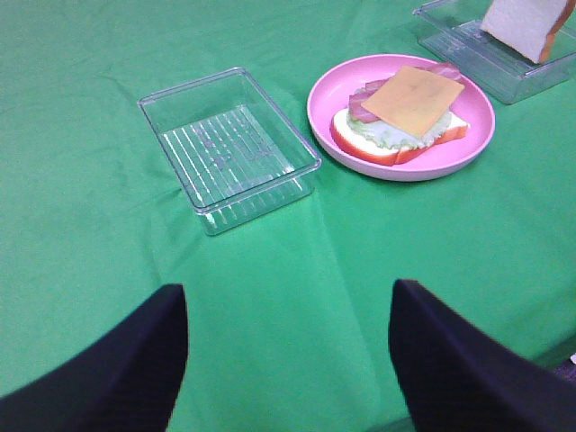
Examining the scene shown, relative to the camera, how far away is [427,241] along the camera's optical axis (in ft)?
1.402

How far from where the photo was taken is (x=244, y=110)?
1.850 ft

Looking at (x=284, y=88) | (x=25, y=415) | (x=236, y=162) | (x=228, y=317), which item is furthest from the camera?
(x=284, y=88)

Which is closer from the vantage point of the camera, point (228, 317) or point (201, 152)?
point (228, 317)

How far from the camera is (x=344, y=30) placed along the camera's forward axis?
26.90 inches

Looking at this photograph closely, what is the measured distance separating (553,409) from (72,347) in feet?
1.259

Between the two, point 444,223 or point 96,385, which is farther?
point 444,223

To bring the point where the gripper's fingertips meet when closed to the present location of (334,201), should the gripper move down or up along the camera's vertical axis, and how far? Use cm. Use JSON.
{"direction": "up", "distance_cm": 2.7}

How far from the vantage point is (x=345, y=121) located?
0.511m

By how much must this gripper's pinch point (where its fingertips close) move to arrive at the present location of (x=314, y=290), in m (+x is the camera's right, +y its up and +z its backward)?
(0.025, -0.052, -0.276)

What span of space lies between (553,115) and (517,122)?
5.0 cm

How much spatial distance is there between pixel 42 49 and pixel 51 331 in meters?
0.472

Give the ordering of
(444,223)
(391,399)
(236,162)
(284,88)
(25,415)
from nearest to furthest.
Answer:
(25,415) < (391,399) < (444,223) < (236,162) < (284,88)

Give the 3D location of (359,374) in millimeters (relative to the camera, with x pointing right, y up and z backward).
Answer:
(57, -139, -348)

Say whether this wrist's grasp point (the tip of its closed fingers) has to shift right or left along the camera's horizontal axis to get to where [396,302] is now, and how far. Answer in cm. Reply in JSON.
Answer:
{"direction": "right", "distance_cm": 2.8}

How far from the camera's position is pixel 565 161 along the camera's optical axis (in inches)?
19.41

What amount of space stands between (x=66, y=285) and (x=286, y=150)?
0.259 metres

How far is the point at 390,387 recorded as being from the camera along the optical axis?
0.342m

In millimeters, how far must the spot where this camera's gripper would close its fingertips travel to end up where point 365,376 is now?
259

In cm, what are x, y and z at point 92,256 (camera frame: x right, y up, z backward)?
(-18.4, -5.8, -42.5)

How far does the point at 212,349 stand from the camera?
0.364 metres

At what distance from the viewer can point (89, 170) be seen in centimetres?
50.1

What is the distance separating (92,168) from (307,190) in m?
0.244

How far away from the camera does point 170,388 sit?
10.5 centimetres

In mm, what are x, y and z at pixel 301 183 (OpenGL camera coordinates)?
(15, 13, -447)

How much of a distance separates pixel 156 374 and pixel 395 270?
33.9cm

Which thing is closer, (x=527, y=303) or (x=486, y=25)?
(x=527, y=303)
